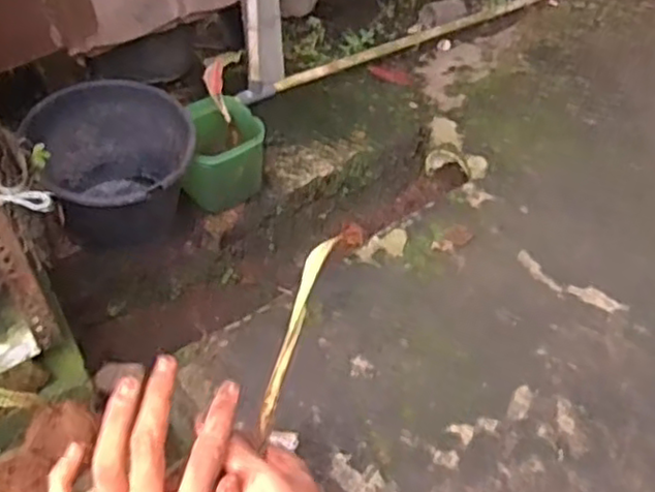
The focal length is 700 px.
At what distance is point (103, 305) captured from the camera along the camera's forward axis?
4.150 ft

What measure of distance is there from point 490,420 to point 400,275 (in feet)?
1.012

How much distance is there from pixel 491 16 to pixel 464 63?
0.237 m

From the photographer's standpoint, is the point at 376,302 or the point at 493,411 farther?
the point at 376,302

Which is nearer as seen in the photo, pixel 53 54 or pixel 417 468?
pixel 417 468

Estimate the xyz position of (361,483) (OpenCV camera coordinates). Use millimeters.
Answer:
(47, 333, 979)

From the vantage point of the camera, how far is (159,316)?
131.6 cm

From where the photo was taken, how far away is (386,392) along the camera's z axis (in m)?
1.075

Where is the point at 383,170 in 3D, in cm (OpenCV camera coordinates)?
(12.5, -16.8, 154.4)

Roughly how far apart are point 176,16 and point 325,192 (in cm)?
45.6

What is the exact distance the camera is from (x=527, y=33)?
1.809 metres

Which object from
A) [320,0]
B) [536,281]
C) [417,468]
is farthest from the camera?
[320,0]

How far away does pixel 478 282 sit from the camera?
122.5 cm

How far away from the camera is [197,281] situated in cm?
133.6

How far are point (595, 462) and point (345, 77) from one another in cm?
100.4

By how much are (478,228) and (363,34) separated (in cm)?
70.7

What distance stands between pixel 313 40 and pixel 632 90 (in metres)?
0.766

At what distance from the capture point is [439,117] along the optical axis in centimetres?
157.7

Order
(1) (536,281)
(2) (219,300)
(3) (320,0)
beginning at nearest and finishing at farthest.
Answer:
1. (1) (536,281)
2. (2) (219,300)
3. (3) (320,0)

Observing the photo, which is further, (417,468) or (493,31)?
(493,31)

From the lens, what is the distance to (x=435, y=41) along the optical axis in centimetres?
177.8

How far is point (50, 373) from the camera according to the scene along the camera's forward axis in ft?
3.149

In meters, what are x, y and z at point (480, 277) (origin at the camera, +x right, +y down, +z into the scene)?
(0.271, 0.056, 1.233)
